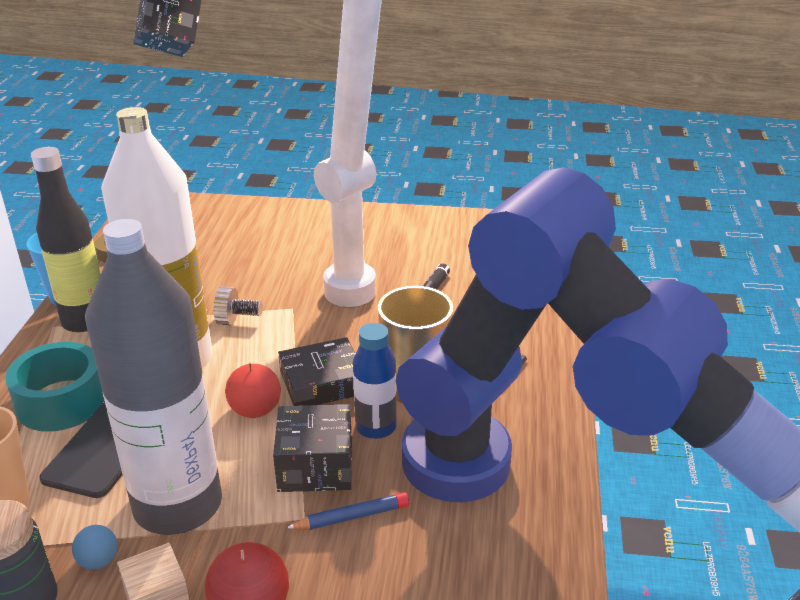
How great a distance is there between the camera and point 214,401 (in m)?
1.039

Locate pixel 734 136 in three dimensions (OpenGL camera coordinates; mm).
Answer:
(1233, 602, -3393)

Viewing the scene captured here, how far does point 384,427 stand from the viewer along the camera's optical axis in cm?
98.3

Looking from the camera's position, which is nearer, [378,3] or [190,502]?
[190,502]

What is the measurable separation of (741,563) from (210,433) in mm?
1289

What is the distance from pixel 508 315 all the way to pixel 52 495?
1.631 ft

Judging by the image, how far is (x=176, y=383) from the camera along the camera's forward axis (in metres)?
0.789

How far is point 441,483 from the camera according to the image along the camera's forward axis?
35.31 inches

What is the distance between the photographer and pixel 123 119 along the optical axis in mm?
922

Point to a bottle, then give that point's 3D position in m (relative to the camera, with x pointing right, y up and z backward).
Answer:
(64, 242), at (-0.393, 0.067, -1.078)

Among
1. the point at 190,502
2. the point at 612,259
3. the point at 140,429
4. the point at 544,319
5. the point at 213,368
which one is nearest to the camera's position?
the point at 612,259

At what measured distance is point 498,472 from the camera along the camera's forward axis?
0.906 m

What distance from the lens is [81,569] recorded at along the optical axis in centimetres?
84.7

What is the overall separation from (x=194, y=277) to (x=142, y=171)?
0.142 m

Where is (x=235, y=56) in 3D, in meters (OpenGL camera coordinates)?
(-0.699, 1.035, -3.912)

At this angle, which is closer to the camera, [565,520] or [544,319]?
[565,520]

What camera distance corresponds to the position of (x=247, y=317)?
1.174 m

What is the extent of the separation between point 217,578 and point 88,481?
0.232 m
